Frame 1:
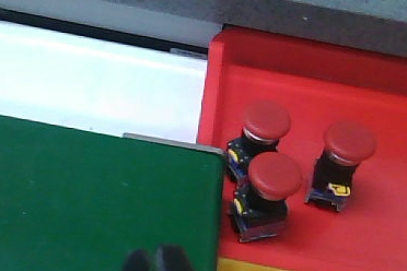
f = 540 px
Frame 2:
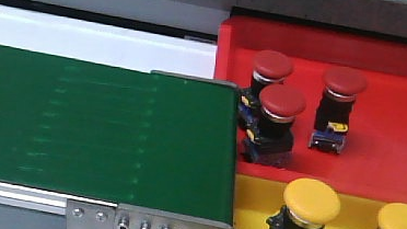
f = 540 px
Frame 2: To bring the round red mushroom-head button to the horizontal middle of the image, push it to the left.
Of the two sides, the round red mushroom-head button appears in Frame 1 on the right.
